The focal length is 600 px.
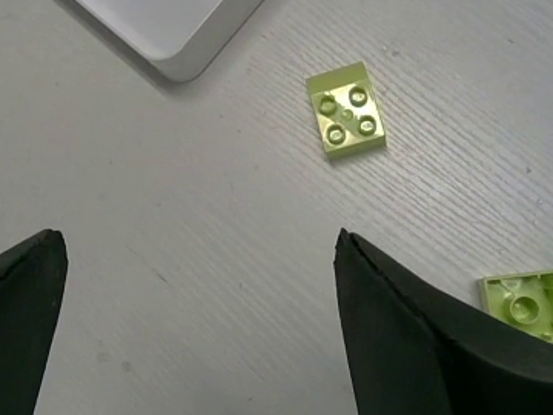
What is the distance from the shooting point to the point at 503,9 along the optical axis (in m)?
0.322

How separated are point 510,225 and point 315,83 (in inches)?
4.75

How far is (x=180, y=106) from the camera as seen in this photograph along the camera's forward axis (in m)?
0.347

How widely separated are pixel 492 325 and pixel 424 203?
226 mm

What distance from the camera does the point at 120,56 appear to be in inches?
14.10

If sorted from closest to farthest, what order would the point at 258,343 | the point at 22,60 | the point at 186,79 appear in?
the point at 258,343 → the point at 186,79 → the point at 22,60

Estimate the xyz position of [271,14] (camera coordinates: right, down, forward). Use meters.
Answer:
(-0.003, -0.112, 0.344)

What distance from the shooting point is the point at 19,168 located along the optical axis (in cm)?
36.0

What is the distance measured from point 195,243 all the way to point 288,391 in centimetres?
9.2

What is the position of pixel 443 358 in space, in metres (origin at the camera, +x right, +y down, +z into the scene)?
(0.022, 0.020, 0.082)

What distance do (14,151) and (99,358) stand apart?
0.139 metres

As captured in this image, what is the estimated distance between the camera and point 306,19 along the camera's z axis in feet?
1.118

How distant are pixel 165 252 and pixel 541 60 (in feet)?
0.731

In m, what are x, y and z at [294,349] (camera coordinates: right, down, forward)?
(0.008, 0.073, 0.317)

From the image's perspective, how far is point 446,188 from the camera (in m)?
0.315

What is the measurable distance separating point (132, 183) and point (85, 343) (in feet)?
0.312

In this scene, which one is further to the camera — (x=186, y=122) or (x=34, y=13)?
(x=34, y=13)

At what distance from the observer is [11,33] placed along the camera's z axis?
0.375 meters

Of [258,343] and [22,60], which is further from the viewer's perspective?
[22,60]

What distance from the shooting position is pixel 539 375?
6.9 cm

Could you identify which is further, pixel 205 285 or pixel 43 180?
pixel 43 180

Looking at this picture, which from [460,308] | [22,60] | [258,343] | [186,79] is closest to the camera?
[460,308]

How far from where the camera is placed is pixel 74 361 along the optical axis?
1.107 ft
